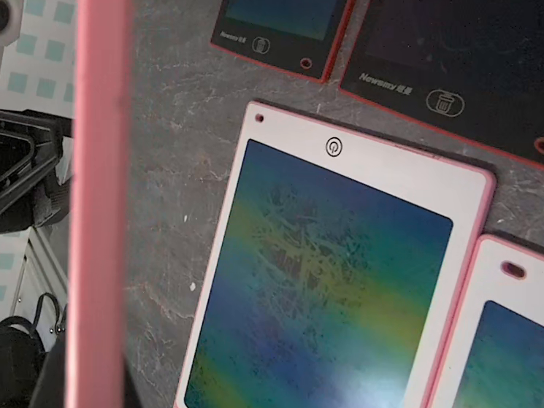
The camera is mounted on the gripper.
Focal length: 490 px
Of the surface at (388, 312) and the surface at (190, 368), the lower depth value goes to the surface at (388, 312).
Checking the surface at (22, 334) against the surface at (337, 236), the farther from the camera turns out to be the surface at (22, 334).
Of the surface at (204, 21) and the surface at (309, 40), the one nearer the lens is the surface at (309, 40).
Straight-line distance, the surface at (22, 334) to the surface at (309, 40): 421 mm.
